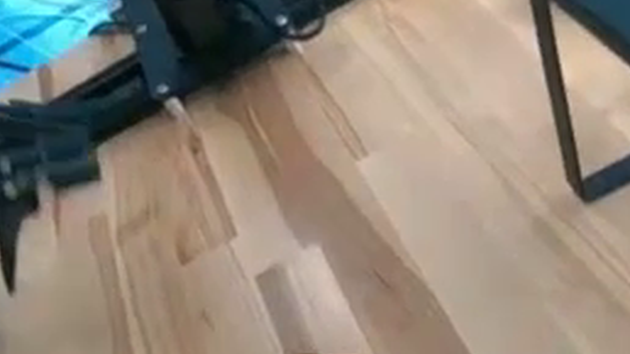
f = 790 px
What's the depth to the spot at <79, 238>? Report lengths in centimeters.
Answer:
Roughly 57.5 cm
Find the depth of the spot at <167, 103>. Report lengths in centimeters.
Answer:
Roughly 62.8 cm
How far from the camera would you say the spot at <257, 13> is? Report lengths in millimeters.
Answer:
Roughly 632 mm
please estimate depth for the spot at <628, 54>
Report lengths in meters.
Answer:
Roughly 0.281 m
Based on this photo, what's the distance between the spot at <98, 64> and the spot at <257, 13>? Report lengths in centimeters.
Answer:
Roughly 18.1 cm
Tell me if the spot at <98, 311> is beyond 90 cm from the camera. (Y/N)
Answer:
N
